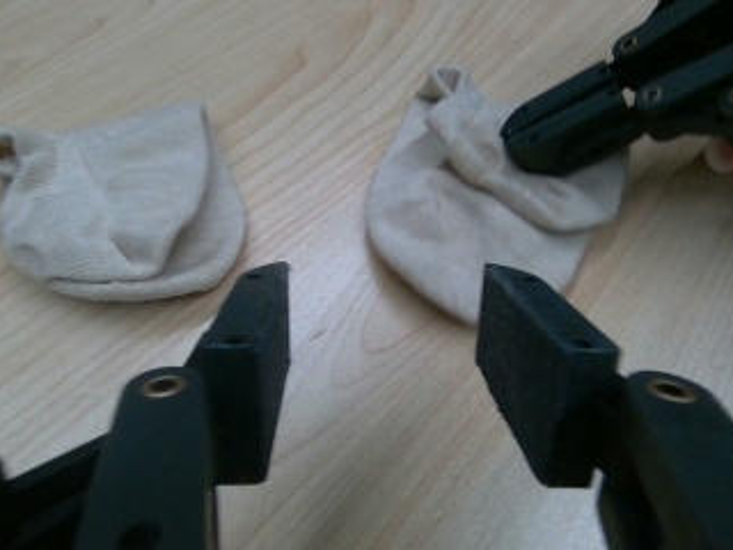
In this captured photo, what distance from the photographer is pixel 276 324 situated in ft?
0.291

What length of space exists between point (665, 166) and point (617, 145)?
0.058 metres

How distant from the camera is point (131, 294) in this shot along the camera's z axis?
0.146 metres

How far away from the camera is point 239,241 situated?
0.548 feet

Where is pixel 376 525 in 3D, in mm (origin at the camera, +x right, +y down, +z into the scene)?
(2, 65, 129)

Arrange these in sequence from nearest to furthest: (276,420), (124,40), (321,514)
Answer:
(276,420), (321,514), (124,40)

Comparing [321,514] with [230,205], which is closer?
[321,514]

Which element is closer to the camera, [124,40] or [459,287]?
[459,287]

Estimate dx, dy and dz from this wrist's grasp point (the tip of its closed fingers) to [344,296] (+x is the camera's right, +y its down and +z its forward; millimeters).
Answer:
(-10, 0, 53)

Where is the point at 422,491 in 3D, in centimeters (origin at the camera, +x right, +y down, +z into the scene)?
(1.5, 5.8, 13.5)

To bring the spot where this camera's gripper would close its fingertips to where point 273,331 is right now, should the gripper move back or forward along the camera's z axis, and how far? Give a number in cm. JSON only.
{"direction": "back", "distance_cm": 2.9}

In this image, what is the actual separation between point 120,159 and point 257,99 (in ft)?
0.242

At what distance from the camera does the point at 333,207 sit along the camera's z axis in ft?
0.619

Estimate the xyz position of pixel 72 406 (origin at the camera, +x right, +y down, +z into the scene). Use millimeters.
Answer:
(-87, 39, 140)

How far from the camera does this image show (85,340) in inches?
5.99

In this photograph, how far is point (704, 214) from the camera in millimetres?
198

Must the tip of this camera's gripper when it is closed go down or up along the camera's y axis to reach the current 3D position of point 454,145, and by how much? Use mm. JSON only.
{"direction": "up", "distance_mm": 53}

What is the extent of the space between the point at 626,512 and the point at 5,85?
27.8cm

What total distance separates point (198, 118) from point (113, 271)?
6.8cm

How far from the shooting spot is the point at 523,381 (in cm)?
8.5

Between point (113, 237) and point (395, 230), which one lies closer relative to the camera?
point (113, 237)

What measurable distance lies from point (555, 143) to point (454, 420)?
99 millimetres

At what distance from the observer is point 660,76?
0.172 meters

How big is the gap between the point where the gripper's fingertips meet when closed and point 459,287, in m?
0.057

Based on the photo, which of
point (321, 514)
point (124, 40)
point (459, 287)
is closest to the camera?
point (321, 514)

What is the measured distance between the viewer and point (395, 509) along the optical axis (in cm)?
13.2
